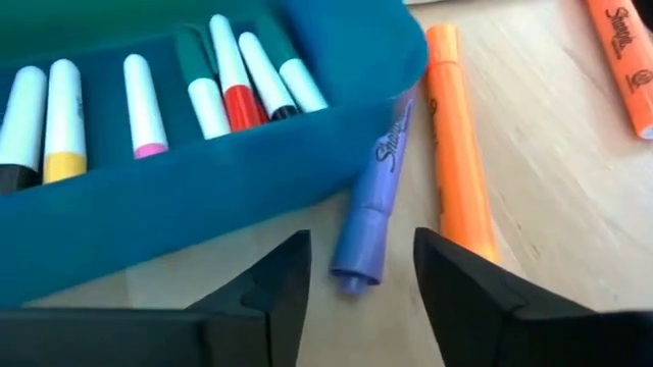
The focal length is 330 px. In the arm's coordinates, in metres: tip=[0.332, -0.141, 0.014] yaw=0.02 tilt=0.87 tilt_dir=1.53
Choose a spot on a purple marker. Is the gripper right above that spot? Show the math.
Purple marker: at (359, 258)
Where the gripper would land: (357, 248)
Error right in the picture: about 0.001 m
Error up in the picture: about -0.003 m
Picture right, in the arm's axes = (cos(yaw), sin(yaw)) = (cos(0.02), sin(0.02)) = (1.000, 0.020)
Picture up, in the arm's axes = (-sin(yaw), cos(yaw)) = (-0.020, 1.000)
Move = error right * picture right + error up * picture up = 0.001 * (1.000, 0.020) + (-0.003) * (-0.020, 1.000) = (0.001, -0.003) m
Goal = tip + move = (0.332, -0.141) + (0.001, -0.003) = (0.333, -0.144) m
Distance to move = sqrt(0.001^2 + (-0.003)^2) = 0.003 m
Lined up (within 0.02 m)? 0.003 < 0.02, so yes
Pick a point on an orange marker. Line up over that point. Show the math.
Orange marker: at (465, 217)
Where the gripper would land: (357, 248)
Error right in the picture: about 0.042 m
Error up in the picture: about 0.013 m
Picture right, in the arm's axes = (cos(yaw), sin(yaw)) = (cos(0.02), sin(0.02)) = (1.000, 0.020)
Picture up, in the arm's axes = (-sin(yaw), cos(yaw)) = (-0.020, 1.000)
Move = error right * picture right + error up * picture up = 0.042 * (1.000, 0.020) + 0.013 * (-0.020, 1.000) = (0.042, 0.014) m
Goal = tip + move = (0.332, -0.141) + (0.042, 0.014) = (0.374, -0.127) m
Distance to move = sqrt(0.042^2 + 0.014^2) = 0.044 m
Lined up to begin with (within 0.02 m)? 0.044 >= 0.02, so no
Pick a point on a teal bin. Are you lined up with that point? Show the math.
Teal bin: at (87, 224)
Where the gripper would land: (357, 248)
Error right in the picture: about -0.072 m
Error up in the picture: about -0.006 m (as if seen from straight overhead; perspective puts the point's pixel above the landing spot)
Picture right, in the arm's axes = (cos(yaw), sin(yaw)) = (cos(0.02), sin(0.02)) = (1.000, 0.020)
Picture up, in the arm's axes = (-sin(yaw), cos(yaw)) = (-0.020, 1.000)
Move = error right * picture right + error up * picture up = -0.072 * (1.000, 0.020) + (-0.006) * (-0.020, 1.000) = (-0.072, -0.007) m
Goal = tip + move = (0.332, -0.141) + (-0.072, -0.007) = (0.260, -0.148) m
Distance to move = sqrt((-0.072)^2 + (-0.007)^2) = 0.072 m
Lined up (within 0.02 m)? 0.072 >= 0.02, so no
